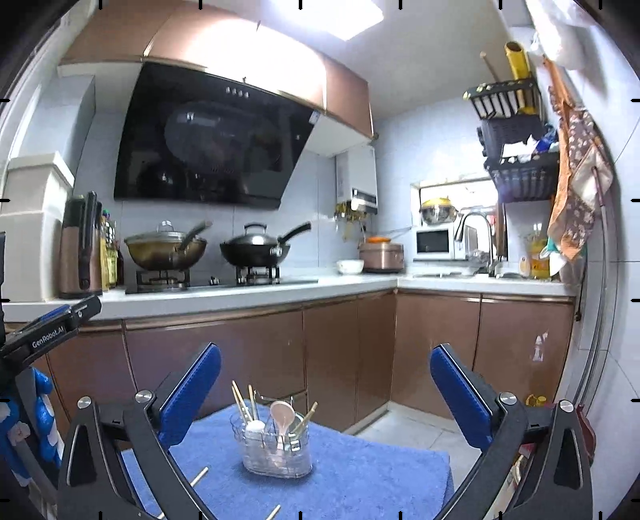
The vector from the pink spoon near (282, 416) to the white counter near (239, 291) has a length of 0.380 m.
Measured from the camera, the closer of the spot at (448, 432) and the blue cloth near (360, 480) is the blue cloth near (360, 480).
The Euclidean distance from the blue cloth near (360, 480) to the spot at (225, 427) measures 0.362 m.
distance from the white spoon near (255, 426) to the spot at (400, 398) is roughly 1.094 m
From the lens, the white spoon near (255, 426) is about 0.359 m away.
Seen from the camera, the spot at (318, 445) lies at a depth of 0.473 m.
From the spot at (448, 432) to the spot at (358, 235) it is 1.497 m.
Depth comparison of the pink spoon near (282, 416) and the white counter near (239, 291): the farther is the white counter.
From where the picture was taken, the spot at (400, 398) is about 1.205 m away.
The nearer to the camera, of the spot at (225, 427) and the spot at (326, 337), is the spot at (225, 427).
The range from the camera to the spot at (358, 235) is 1.886 m.
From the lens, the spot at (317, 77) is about 1.028 m away.
